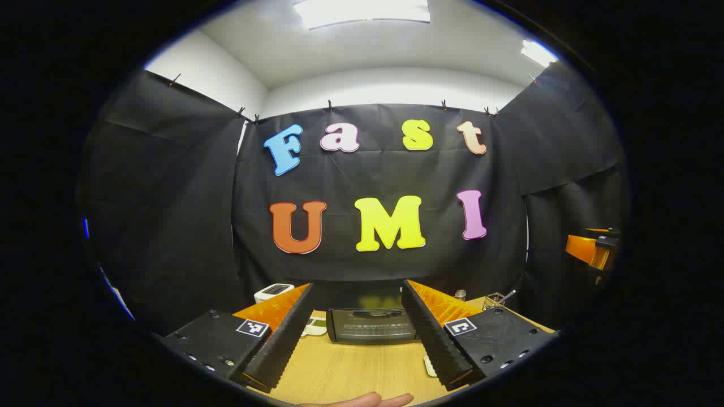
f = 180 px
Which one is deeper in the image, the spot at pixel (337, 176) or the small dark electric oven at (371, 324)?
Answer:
The spot at pixel (337, 176) is further.
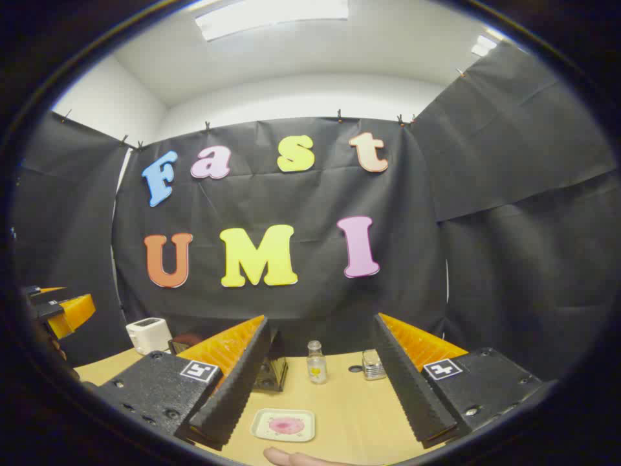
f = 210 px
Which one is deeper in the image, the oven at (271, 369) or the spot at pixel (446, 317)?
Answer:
The spot at pixel (446, 317) is further.
